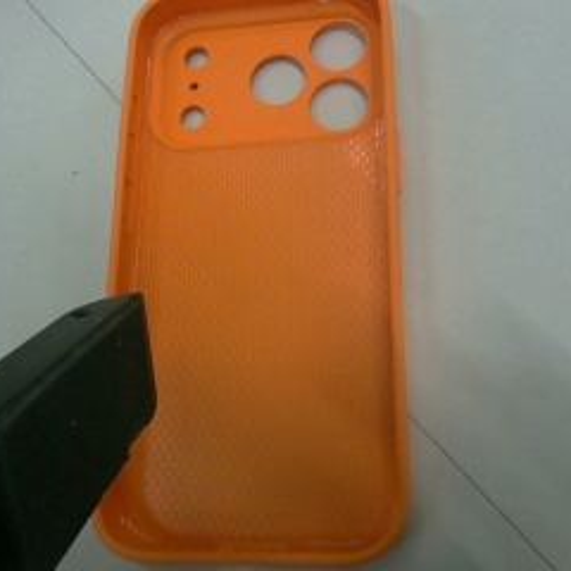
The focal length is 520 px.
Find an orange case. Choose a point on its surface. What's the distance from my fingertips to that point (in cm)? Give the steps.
Where the fingertips would meet: at (399, 315), depth ≈ 11.2 cm
Orange case: at (260, 298), depth ≈ 13.9 cm
Forward = object depth − fingertip depth = 13.9 − 11.2 = 2.7 cm
Right of the fingertips ≈ -3.5 cm
Down from the fingertips ≈ -0.3 cm
Distance = √(forward² + right² + down²) = √(2.7² + (-3.5)² + (-0.3)²) = 4.4 cm
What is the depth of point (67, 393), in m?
0.063
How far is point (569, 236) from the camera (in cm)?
13.5
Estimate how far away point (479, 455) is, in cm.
12.4
